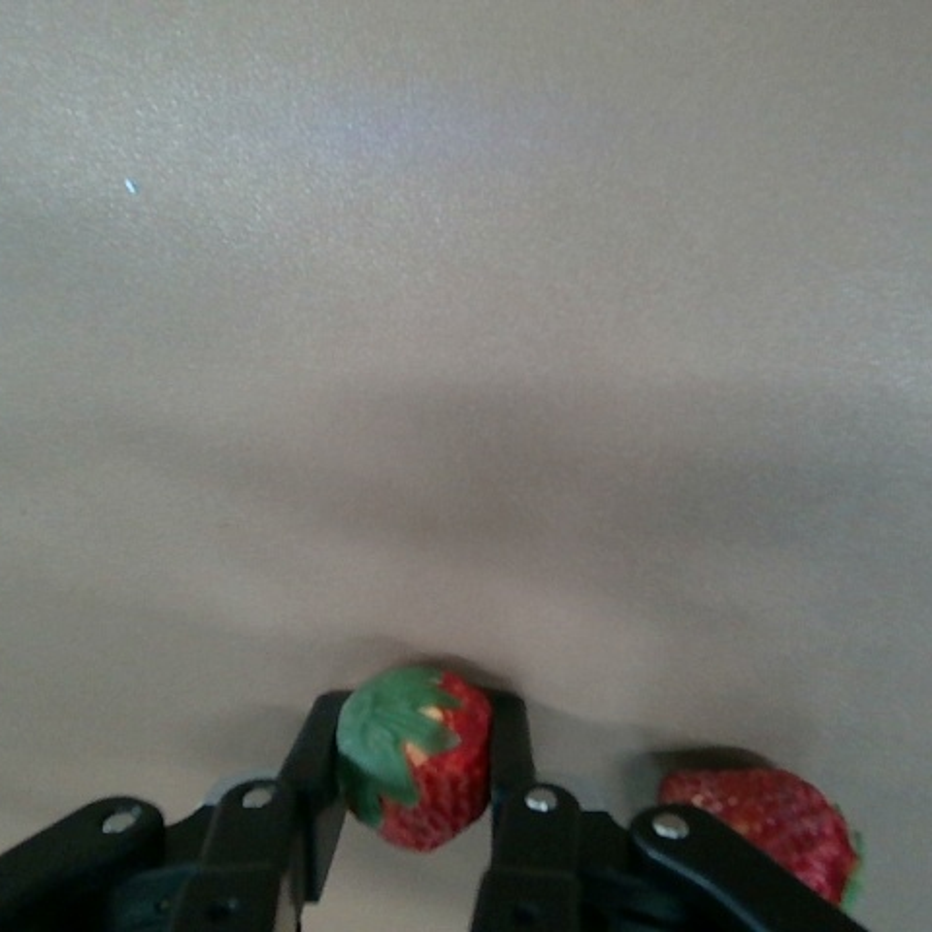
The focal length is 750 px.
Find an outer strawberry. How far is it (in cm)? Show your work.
Pixel: (414, 727)
Endpoints: (410, 847), (415, 666)
Apparent span = sqrt((415 - 410)^2 + (847 - 666)^2) = 181 px
Physical span ≈ 3.2 cm
Depth = focal length * physical span / apparent span = 750 * 3.2 / 181 = 13.3 cm
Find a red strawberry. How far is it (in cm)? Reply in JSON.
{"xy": [767, 804], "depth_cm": 14.1}
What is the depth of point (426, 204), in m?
0.135
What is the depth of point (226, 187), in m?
0.136
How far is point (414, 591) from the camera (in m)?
0.150
